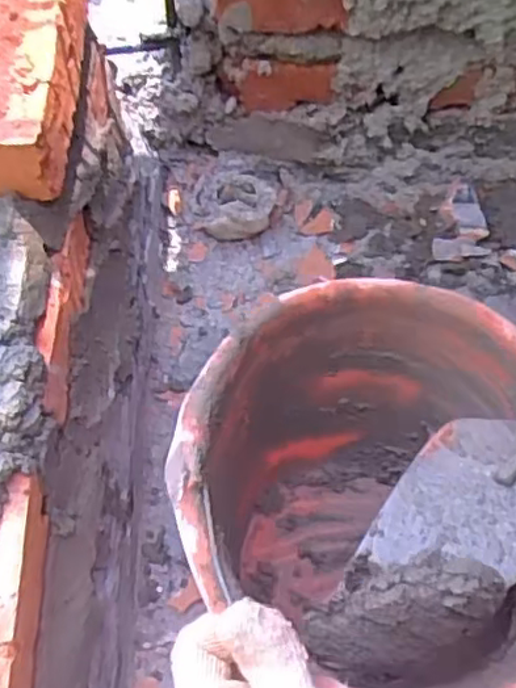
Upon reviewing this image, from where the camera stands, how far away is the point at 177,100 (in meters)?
0.671

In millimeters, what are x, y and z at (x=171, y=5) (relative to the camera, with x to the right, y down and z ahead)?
(-66, -256, 602)

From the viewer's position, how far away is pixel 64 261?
471 millimetres

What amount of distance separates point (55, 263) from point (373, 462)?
264 mm

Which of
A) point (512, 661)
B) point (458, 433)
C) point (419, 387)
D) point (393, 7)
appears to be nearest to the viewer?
point (512, 661)

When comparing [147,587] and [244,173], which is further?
[244,173]

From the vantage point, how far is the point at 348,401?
0.529 metres

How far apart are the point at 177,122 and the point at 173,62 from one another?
0.163ft

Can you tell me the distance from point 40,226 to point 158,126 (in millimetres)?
261

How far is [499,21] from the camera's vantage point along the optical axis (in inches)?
23.11

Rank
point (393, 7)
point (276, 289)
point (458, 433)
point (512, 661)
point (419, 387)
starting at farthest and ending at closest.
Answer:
point (276, 289), point (393, 7), point (419, 387), point (458, 433), point (512, 661)

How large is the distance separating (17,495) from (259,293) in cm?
32.3

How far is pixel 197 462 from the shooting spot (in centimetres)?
37.8

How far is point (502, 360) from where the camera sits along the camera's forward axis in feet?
1.534

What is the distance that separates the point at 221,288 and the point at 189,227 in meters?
0.065

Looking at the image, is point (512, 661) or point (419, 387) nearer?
point (512, 661)

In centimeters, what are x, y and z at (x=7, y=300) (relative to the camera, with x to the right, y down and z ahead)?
(-14.0, -2.4, 42.8)

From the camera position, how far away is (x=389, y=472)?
55.5 centimetres

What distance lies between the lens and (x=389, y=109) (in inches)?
26.41

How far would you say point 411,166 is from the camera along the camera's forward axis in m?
0.713

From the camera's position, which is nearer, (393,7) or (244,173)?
(393,7)

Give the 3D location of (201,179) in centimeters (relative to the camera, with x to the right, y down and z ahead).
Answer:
(-5.1, -14.7, 69.9)

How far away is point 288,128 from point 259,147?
0.034m
